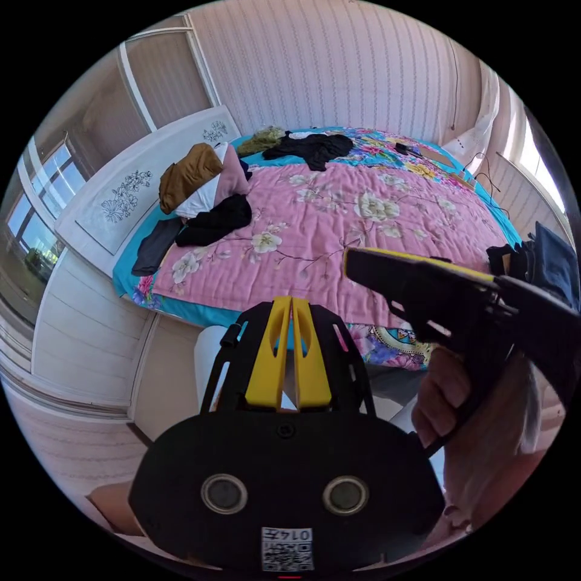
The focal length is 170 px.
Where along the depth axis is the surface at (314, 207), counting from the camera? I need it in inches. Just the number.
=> 24.0
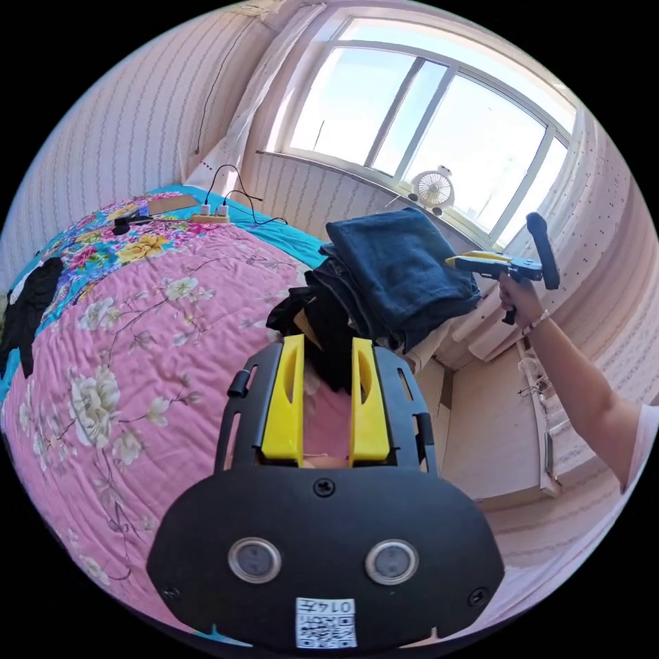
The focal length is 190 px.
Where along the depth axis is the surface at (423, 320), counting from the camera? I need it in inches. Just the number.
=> 13.3
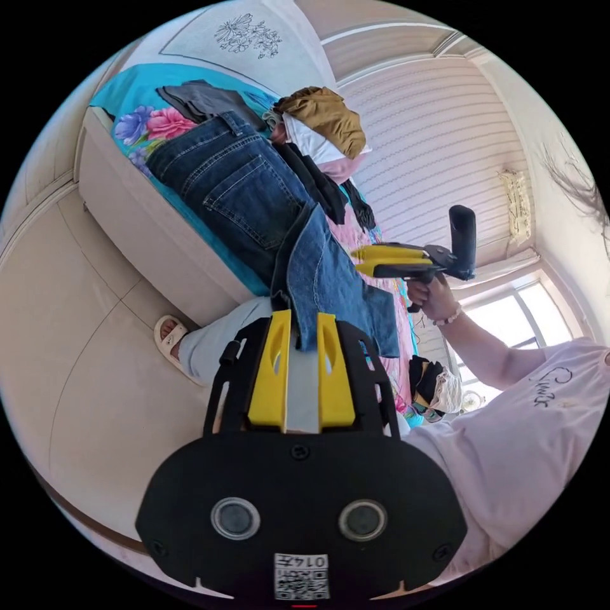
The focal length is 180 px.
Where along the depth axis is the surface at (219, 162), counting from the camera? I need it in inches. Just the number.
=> 8.3
